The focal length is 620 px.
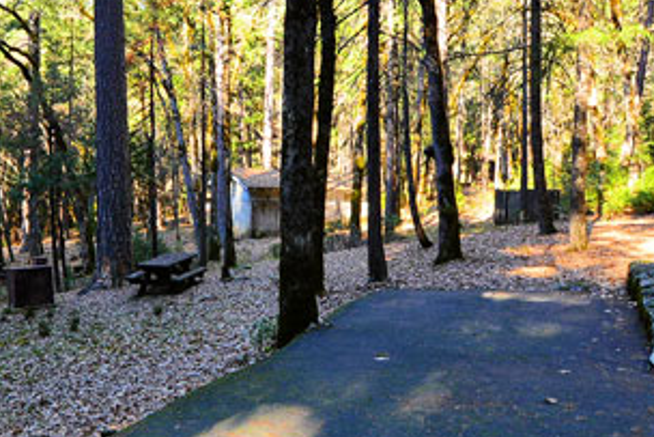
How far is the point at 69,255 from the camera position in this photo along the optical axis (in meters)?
29.3

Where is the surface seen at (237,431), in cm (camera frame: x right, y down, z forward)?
(-78, 174, 504)

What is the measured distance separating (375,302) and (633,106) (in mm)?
21285

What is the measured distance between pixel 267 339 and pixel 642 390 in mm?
4181

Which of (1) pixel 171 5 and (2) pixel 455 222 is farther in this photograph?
(1) pixel 171 5

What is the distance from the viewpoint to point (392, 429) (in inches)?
196

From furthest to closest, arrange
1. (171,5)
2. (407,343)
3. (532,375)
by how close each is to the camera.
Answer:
(171,5) > (407,343) > (532,375)

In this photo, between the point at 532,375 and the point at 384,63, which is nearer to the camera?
the point at 532,375

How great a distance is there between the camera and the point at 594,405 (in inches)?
214

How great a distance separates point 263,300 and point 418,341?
4698mm

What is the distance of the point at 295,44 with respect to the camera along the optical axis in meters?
7.52

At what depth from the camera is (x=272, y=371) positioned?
6598mm

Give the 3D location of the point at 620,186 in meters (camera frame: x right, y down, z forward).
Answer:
(9.02, -1.07, 21.91)

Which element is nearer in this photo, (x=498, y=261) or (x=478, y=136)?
(x=498, y=261)

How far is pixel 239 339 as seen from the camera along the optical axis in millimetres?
8765

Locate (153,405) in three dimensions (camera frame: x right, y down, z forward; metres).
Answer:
(-1.85, 1.95, 6.25)

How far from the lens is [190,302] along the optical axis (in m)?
11.7

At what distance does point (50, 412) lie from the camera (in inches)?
242

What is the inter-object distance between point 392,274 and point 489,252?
2785 mm

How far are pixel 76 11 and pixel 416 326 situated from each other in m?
22.5

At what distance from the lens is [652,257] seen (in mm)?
11640

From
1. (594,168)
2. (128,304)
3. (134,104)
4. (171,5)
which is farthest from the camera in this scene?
(134,104)

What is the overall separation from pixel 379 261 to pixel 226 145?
6669 millimetres
